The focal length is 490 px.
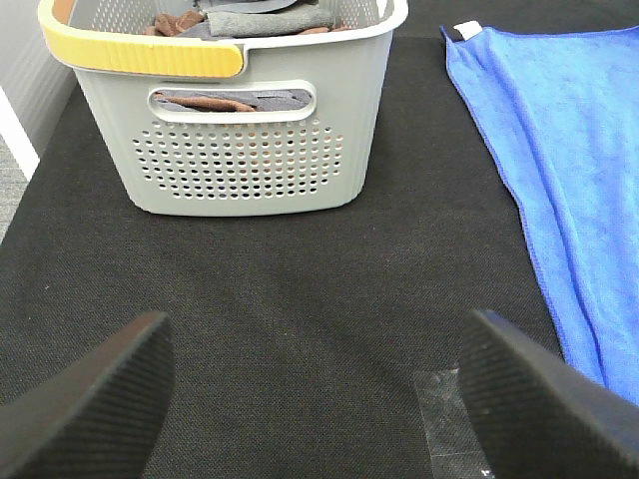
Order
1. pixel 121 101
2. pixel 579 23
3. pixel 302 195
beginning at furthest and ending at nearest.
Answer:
1. pixel 579 23
2. pixel 302 195
3. pixel 121 101

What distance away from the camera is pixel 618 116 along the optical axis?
591 millimetres

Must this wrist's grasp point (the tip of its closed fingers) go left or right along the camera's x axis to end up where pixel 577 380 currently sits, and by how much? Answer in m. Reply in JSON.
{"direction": "right", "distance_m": 0.045}

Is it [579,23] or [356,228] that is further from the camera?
[579,23]

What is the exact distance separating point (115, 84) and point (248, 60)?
0.321 feet

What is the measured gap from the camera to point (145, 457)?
0.340 feet

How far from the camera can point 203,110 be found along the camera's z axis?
38.5cm

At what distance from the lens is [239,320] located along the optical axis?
40.2 cm

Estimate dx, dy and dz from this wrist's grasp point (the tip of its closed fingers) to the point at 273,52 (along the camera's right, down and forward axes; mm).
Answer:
(-30, -142, 208)

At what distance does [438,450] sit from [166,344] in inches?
11.22

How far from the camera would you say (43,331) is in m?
0.392

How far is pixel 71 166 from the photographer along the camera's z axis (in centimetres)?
51.8

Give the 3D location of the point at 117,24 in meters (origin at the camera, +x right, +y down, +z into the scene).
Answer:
(-0.204, -0.197, 0.507)

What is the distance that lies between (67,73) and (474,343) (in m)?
0.701

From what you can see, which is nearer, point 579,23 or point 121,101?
point 121,101

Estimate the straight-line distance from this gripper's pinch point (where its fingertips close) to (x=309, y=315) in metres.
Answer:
0.289

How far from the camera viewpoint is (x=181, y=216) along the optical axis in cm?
47.4

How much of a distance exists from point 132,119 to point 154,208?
0.362ft

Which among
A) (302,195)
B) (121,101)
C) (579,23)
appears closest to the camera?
(121,101)

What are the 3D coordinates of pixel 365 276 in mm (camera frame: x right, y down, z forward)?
(43, 52, 433)

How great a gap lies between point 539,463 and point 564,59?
706mm

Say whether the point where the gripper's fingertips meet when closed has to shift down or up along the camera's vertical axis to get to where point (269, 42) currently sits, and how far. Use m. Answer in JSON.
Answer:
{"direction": "up", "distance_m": 0.147}

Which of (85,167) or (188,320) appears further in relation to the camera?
(85,167)

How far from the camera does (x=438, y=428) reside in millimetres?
349

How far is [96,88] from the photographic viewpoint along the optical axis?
0.354 meters

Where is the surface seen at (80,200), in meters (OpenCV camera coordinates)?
(-0.232, -0.017, 0.487)

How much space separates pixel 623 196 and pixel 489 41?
0.293m
